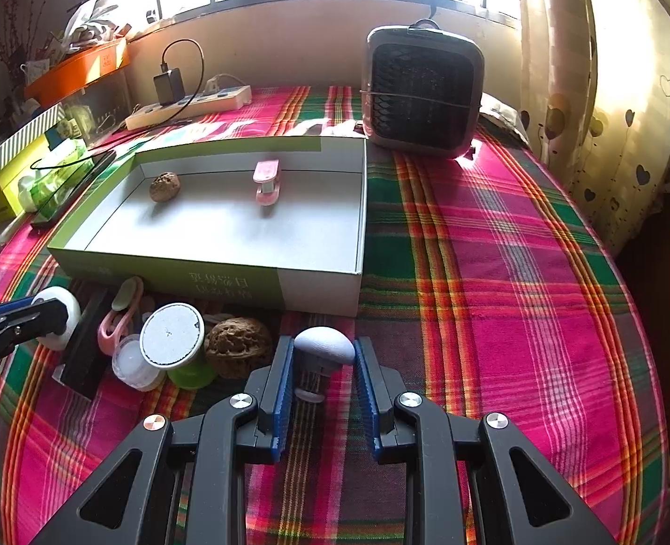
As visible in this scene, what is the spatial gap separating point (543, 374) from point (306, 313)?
142mm

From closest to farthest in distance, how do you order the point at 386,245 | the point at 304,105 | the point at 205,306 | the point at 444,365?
the point at 444,365 < the point at 205,306 < the point at 386,245 < the point at 304,105

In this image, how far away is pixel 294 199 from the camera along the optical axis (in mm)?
217

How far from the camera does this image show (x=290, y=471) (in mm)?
102

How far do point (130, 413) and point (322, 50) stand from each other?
618 mm

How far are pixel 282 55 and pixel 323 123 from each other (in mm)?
295

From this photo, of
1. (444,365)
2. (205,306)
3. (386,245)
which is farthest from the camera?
(386,245)

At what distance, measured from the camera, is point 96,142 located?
1.348ft

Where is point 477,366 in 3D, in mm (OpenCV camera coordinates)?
(75, 49, 133)

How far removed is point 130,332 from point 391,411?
0.14 meters

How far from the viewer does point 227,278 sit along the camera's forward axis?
136mm

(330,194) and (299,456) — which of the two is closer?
(299,456)

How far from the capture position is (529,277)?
171 mm

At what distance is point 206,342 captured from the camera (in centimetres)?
11.9

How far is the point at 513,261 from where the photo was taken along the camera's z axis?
18.0 centimetres

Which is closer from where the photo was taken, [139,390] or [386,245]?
[139,390]

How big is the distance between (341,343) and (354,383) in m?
0.03

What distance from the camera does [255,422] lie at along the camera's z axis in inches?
2.90

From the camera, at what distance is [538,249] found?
7.45 inches

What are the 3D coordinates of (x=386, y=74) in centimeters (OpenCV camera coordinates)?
(4.9, -18.0, 21.6)

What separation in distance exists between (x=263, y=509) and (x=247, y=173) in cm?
25.1

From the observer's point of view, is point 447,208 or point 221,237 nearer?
point 221,237

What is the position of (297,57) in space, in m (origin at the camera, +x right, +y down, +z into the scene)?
(-0.070, -0.430, 0.458)
